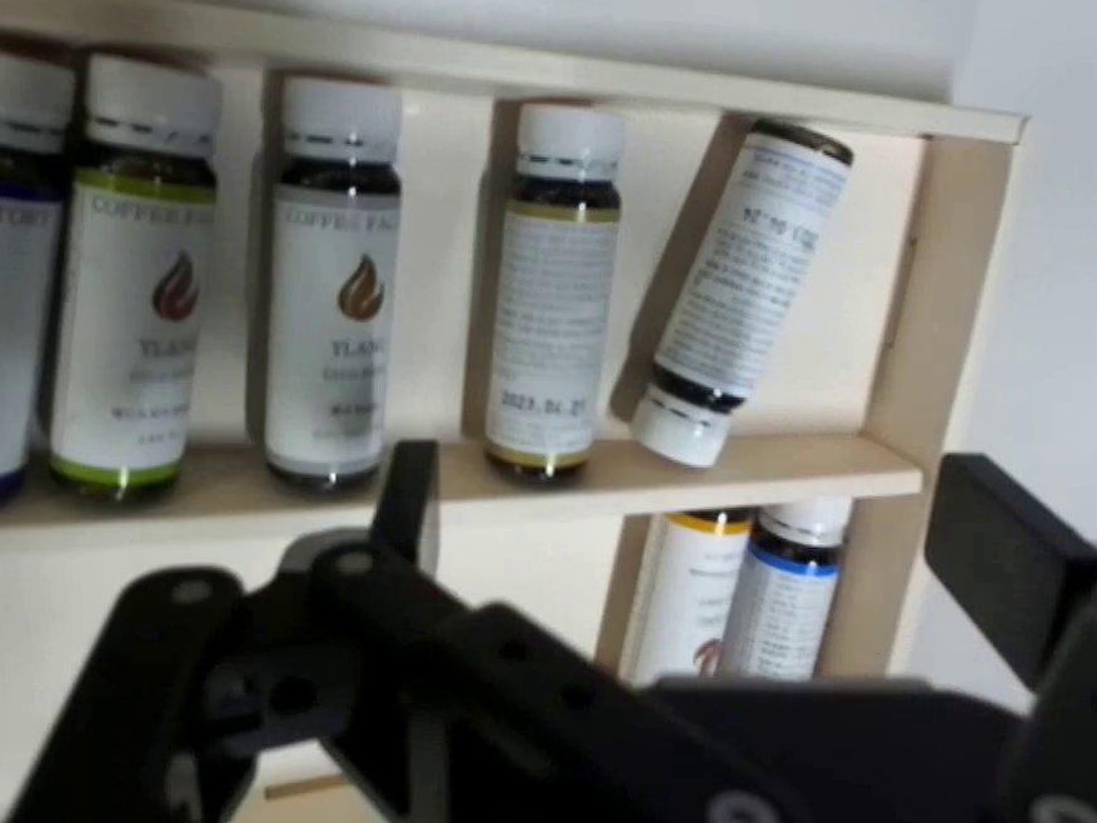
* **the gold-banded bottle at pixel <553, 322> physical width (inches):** 1
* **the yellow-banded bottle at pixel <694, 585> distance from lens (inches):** 9
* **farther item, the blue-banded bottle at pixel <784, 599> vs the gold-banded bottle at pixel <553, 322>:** blue-banded bottle
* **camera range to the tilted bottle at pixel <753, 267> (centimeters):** 20
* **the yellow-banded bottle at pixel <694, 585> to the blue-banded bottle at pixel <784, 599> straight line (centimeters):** 3
